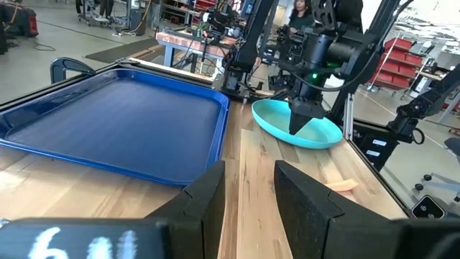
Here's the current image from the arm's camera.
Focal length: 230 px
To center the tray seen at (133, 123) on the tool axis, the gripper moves 21.3 cm to the left and 9.1 cm down.
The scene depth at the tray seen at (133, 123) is 47.5 cm.
